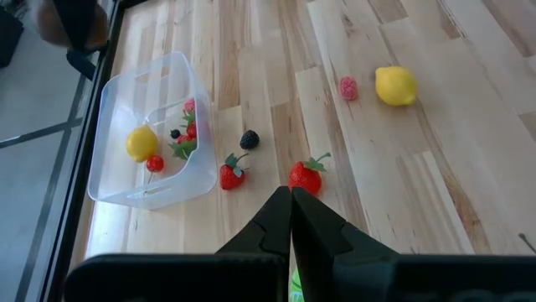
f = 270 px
- In the picture, would the blackberry at x=249, y=139 be moved right or left to get to the container at x=146, y=95?
- left
- Straight-line distance from the fingertips of the gripper to the lemon at x=395, y=80: greater than 4.4 inches? Yes or no?
- yes
- If the gripper heads right from where it is now, is it moving toward the pink berry at x=348, y=85? Yes or no?
- yes
- In the direction the gripper is pointing, would moving 23 inches take the fingertips beyond the pink berry at x=348, y=85? Yes or no?
- yes
- If the blackberry at x=249, y=139 is your reference, is the lemon at x=395, y=80 up or down in this image?
- up
- When the lemon at x=395, y=80 is the comparison point, does the container at x=146, y=95 sit farther from the camera or closer to it?
- farther
